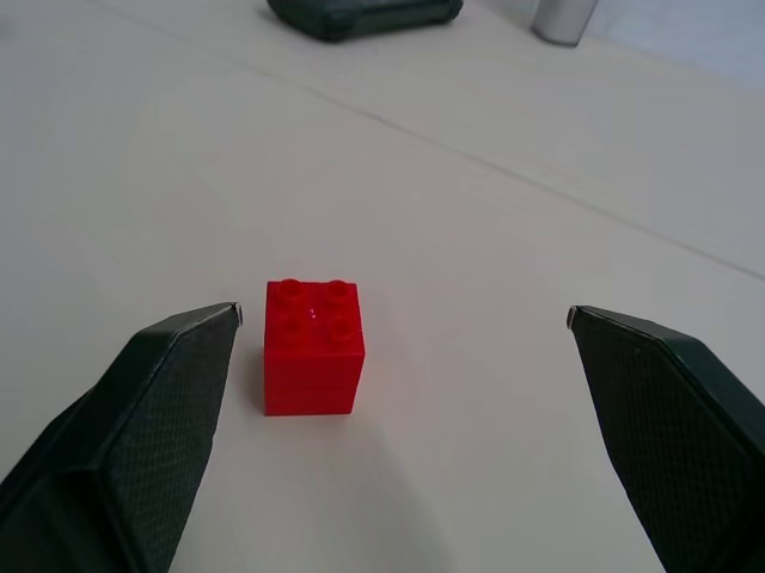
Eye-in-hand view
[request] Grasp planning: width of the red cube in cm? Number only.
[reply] 3.0
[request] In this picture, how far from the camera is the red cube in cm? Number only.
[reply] 14.1
